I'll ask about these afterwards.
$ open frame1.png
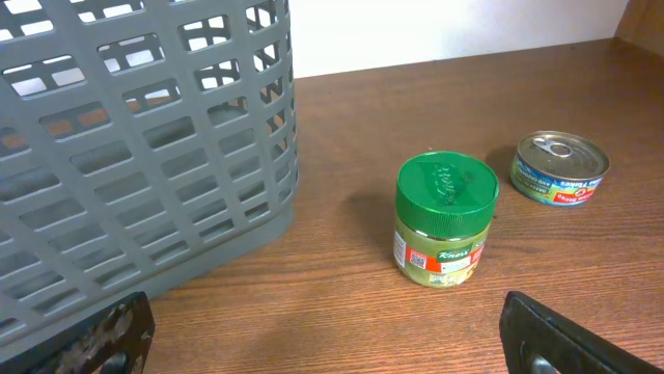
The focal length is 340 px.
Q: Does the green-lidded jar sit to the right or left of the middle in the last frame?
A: right
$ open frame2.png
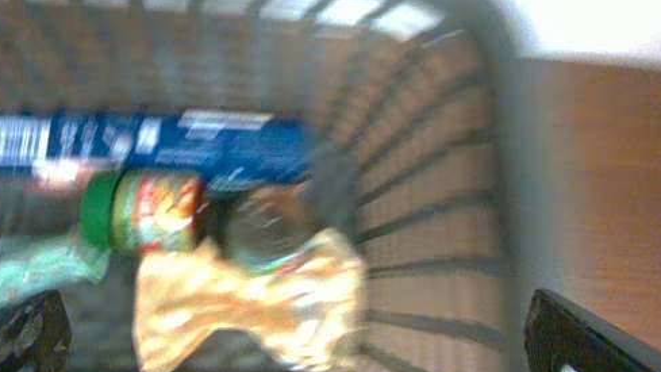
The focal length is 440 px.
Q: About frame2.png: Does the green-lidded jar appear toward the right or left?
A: left
